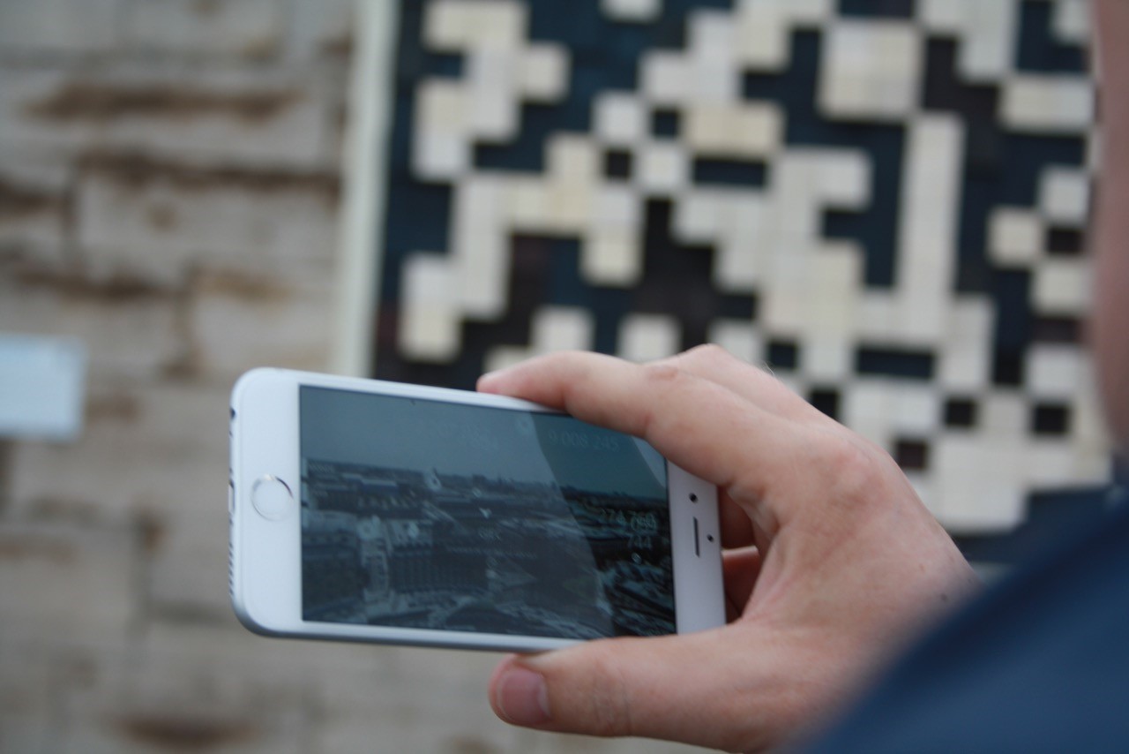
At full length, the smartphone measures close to 5 in.
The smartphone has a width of 3 in.
